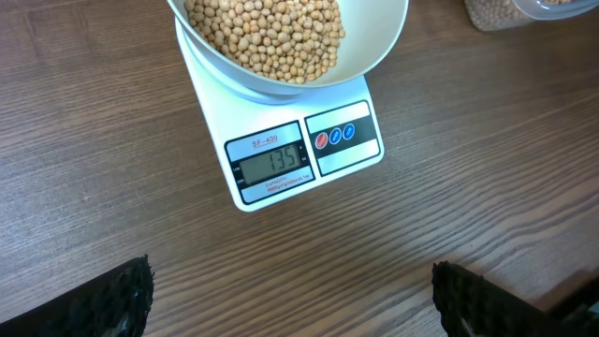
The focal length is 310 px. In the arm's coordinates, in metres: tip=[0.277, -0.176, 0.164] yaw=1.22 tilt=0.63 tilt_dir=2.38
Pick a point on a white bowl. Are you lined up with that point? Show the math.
White bowl: at (372, 18)
Going straight down, the gripper lands at: (242, 229)
Offset right in the image ≈ 0.087 m
Offset up in the image ≈ 0.165 m
Image right, in the arm's axes = (cos(yaw), sin(yaw)) = (cos(1.22), sin(1.22)) = (0.344, 0.939)
Image up, in the arm's axes = (-sin(yaw), cos(yaw)) = (-0.939, 0.344)
Move = offset right · image right + offset up · image up = 0.087 · (0.344, 0.939) + 0.165 · (-0.939, 0.344) = (-0.125, 0.138) m
Target = tip + move = (0.277, -0.176) + (-0.125, 0.138) = (0.152, -0.038) m
Distance to move = √((-0.125)² + 0.138²) = 0.186 m
Lined up (within 0.02 m)? 0.186 ≥ 0.02, so no
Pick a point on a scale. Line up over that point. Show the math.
Scale: at (294, 141)
Going straight down, the gripper lands at: (242, 229)
Offset right in the image ≈ 0.039 m
Offset up in the image ≈ 0.076 m
Image right, in the arm's axes = (cos(yaw), sin(yaw)) = (cos(1.22), sin(1.22)) = (0.344, 0.939)
Image up, in the arm's axes = (-sin(yaw), cos(yaw)) = (-0.939, 0.344)
Move = offset right · image right + offset up · image up = 0.039 · (0.344, 0.939) + 0.076 · (-0.939, 0.344) = (-0.058, 0.063) m
Target = tip + move = (0.277, -0.176) + (-0.058, 0.063) = (0.219, -0.113) m
Distance to move = √((-0.058)² + 0.063²) = 0.086 m
Already lined up (within 0.02 m)? 0.086 ≥ 0.02, so no
